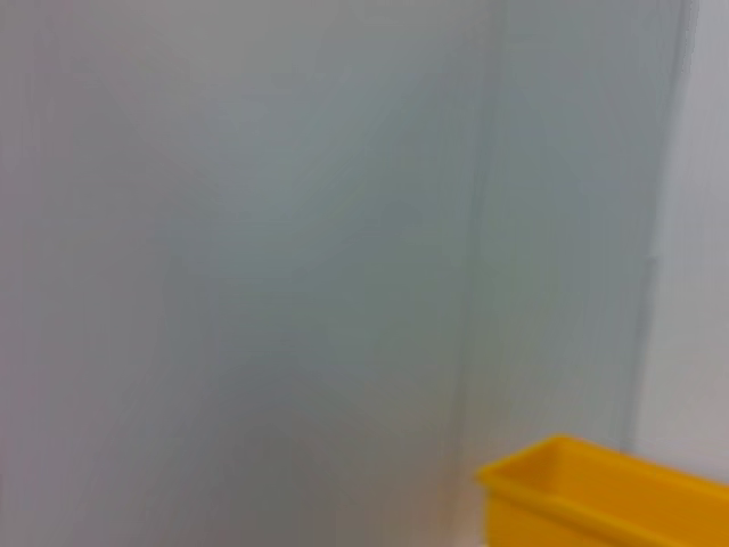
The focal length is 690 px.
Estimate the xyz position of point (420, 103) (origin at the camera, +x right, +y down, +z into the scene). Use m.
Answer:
(0.050, -0.136, 0.545)

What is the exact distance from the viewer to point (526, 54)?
0.641 metres

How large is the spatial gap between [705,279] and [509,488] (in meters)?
0.465

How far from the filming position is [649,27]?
2.686 feet

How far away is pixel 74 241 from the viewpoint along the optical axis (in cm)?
36.9

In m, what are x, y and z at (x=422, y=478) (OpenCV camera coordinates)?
(0.059, 0.183, 0.632)

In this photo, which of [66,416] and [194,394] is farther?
[194,394]

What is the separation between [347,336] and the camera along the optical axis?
1.745 feet

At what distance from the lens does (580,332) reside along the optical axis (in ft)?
2.693

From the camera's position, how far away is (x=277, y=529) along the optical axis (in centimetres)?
51.0

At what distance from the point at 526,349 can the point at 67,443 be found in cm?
48.6

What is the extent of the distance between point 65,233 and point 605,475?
0.512 meters

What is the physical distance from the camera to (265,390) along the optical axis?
48.1cm

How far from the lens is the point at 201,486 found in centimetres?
45.5

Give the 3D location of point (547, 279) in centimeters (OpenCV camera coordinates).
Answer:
(20.3, 0.3, 74.2)

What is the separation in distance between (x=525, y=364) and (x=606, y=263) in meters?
0.194

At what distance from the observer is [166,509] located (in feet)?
1.440

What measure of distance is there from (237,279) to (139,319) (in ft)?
0.229

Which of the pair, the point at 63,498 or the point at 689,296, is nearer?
the point at 63,498

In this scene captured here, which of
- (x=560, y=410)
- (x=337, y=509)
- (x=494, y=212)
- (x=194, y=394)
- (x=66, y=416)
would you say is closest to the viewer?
(x=66, y=416)

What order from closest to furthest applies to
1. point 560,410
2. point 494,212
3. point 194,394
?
point 194,394, point 494,212, point 560,410

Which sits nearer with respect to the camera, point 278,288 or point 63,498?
point 63,498

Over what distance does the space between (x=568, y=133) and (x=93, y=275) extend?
523 millimetres
